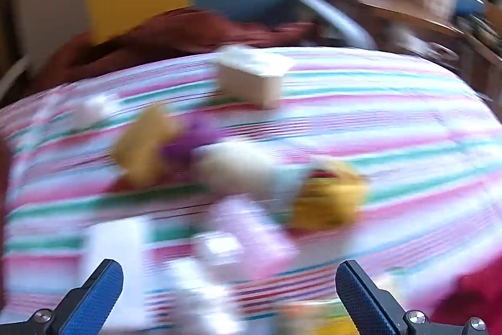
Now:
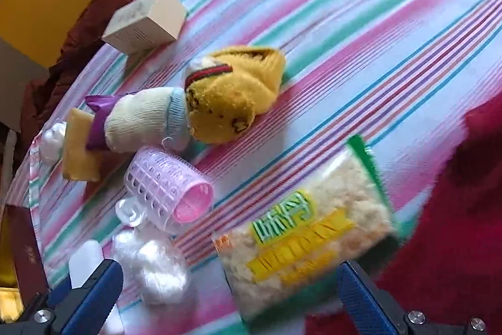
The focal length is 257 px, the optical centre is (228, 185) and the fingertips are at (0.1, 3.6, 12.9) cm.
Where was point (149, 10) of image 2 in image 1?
[264, 72]
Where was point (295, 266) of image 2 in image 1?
out of view
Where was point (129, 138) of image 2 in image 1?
[225, 182]
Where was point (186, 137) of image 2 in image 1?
[281, 208]
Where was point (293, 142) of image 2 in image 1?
[355, 252]
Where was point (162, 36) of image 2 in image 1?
[258, 98]
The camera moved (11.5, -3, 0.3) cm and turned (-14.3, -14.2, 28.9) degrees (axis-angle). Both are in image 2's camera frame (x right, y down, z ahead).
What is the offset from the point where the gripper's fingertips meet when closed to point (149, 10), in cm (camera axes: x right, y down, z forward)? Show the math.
Same point in image 1: (264, 72)
Lens distortion: too large to triangulate
Depth ~ 22.2 cm
Right of the camera ~ -8.6 cm
Down from the camera ~ -19.0 cm
From the fingertips = (right, down, depth) - fingertips = (-8.6, -19.0, 22.2) - (0.1, 3.6, 12.9) = (-8.7, -22.6, 9.3) cm
Would closing now pinch that exact spot? no
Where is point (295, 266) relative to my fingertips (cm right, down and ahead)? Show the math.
Same point in image 1: out of view, so can't triangulate
Depth ~ 12.3 cm
Right of the camera ~ 3.4 cm
Down from the camera ~ 4.1 cm
From the fingertips = (right, down, depth) - fingertips = (3.4, 4.1, 12.3) - (0.1, 3.6, 12.9) = (3.3, 0.5, -0.6) cm
Would closing now pinch that exact spot? maybe
